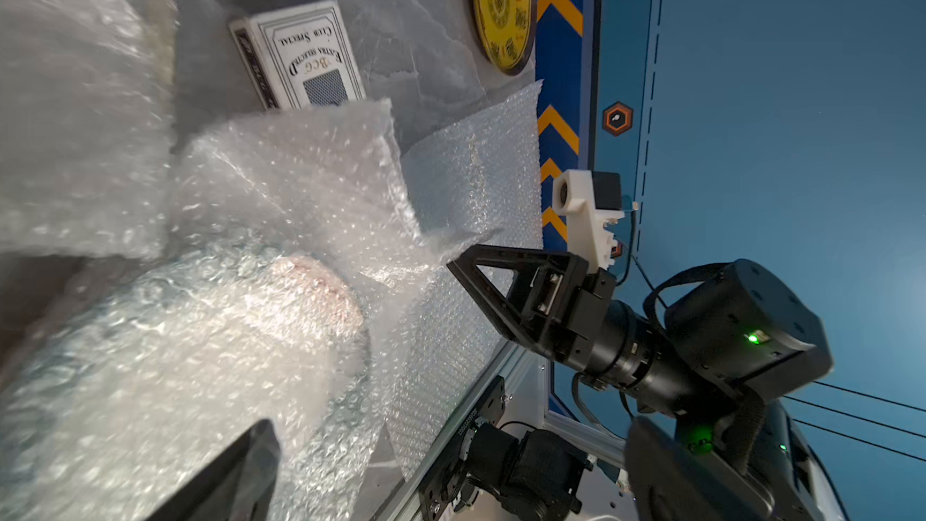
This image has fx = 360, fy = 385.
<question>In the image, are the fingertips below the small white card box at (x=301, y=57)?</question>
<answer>yes</answer>
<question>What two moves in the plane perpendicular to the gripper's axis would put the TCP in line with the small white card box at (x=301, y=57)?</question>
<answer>0.089 metres left, 0.079 metres up</answer>
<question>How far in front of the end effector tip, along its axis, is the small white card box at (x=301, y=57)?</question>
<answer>0.168 metres</answer>
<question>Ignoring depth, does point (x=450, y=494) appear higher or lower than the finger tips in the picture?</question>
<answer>lower</answer>
